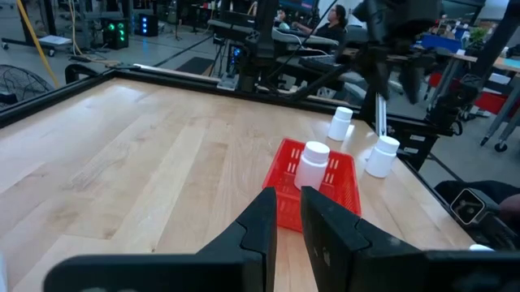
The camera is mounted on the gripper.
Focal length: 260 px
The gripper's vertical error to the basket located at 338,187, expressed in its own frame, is 0.136 meters down.
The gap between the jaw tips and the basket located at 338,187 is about 0.309 meters.
